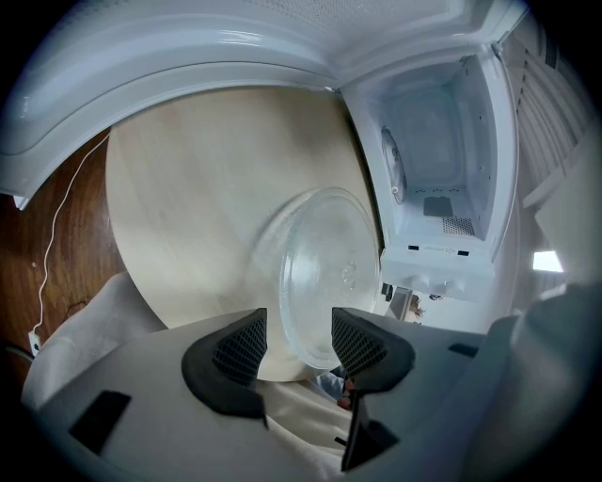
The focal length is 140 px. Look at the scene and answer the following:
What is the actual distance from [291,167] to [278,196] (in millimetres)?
37

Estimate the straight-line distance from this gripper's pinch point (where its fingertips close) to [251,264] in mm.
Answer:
64

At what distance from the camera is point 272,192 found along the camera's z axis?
13.1 cm

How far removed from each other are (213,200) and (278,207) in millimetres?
61

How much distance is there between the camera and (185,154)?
78 millimetres

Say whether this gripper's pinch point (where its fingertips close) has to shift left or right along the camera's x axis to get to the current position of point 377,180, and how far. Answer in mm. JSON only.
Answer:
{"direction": "right", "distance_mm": 131}

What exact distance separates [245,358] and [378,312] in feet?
1.64

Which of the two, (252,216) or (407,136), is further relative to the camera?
(407,136)

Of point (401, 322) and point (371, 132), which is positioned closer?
point (401, 322)

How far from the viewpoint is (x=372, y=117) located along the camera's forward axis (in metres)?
0.17

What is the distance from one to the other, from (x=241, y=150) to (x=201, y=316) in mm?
145

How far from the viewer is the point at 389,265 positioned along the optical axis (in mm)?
295

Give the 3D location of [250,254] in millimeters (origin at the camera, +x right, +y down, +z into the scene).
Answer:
(-45, 12, 122)

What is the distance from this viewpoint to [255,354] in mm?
76

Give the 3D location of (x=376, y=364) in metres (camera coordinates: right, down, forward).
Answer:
(0.036, 0.059, 0.050)

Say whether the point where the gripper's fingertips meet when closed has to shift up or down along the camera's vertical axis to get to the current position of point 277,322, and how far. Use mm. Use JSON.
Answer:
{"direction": "down", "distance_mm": 39}

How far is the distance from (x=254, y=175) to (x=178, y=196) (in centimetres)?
6.4

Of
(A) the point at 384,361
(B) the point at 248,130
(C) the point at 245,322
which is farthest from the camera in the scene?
(B) the point at 248,130

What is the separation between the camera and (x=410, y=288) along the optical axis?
29.2cm

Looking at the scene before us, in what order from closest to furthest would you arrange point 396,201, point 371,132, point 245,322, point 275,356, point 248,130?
point 245,322 < point 248,130 < point 275,356 < point 371,132 < point 396,201

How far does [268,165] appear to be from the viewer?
4.91 inches

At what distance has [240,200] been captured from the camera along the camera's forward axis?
0.11 metres

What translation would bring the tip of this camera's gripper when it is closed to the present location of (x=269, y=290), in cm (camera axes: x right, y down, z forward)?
(-4.0, -0.3, 2.8)

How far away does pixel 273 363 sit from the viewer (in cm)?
14.9

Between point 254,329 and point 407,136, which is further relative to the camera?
point 407,136

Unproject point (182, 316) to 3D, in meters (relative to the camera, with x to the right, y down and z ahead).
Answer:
(-0.093, 0.059, 0.084)

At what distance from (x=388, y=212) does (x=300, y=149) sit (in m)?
0.21
